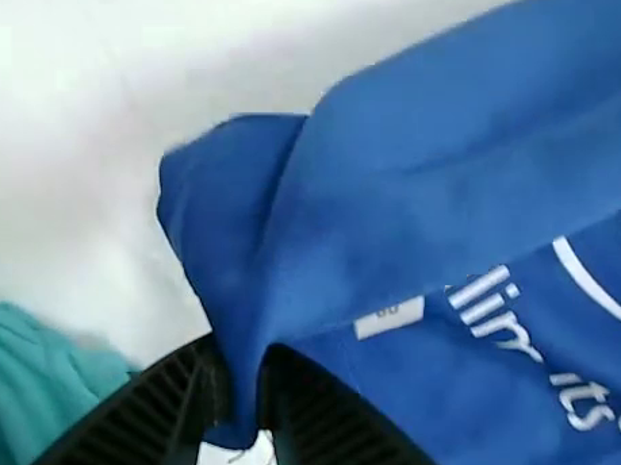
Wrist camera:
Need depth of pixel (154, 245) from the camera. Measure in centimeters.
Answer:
18.3 cm
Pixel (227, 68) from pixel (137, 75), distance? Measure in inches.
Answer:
1.0 in
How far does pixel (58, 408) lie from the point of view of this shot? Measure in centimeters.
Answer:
19.1 cm
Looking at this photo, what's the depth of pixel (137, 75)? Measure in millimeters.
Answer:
167 mm
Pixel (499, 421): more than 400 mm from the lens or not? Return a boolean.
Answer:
False
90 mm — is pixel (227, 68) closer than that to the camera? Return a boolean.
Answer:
False
